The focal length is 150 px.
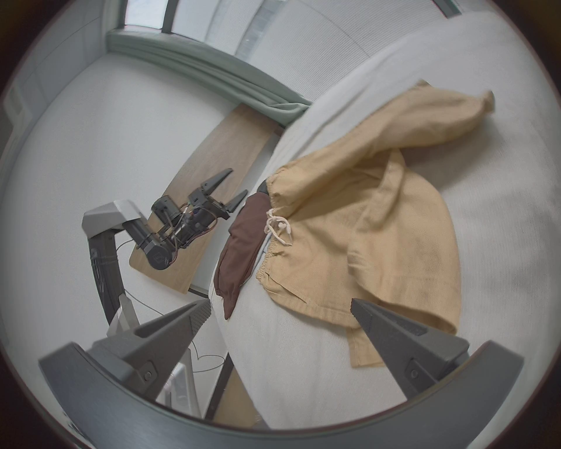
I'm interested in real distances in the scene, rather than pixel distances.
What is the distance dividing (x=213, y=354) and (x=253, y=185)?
4.171ft

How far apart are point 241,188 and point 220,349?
1176 mm

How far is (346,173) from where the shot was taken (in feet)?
0.758

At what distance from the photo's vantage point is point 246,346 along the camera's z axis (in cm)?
26.9

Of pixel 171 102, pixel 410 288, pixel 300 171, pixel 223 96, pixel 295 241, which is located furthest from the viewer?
pixel 223 96

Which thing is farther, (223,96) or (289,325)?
(223,96)

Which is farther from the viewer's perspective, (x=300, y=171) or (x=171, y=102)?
(x=171, y=102)

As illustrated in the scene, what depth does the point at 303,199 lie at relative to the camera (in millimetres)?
291

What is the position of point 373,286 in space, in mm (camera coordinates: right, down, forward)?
(83, 54, 115)

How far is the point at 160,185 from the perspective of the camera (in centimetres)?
78.2

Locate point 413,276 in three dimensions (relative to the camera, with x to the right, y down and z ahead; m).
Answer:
(0.113, 0.043, 0.097)

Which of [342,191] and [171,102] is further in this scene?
[171,102]

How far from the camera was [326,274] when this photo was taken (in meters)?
0.190

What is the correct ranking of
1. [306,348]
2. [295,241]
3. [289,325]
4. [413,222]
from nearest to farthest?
1. [413,222]
2. [306,348]
3. [289,325]
4. [295,241]

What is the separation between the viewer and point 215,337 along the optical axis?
34.00 inches

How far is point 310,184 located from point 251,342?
0.327 metres

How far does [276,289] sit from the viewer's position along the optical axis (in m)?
0.253

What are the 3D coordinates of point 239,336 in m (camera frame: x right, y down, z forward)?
(-0.097, 0.270, 0.311)

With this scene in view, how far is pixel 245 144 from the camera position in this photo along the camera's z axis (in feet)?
3.398

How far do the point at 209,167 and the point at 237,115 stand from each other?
54.0 centimetres

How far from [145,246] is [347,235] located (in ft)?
1.378

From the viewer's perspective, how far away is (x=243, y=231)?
1.578 ft

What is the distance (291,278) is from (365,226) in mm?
145
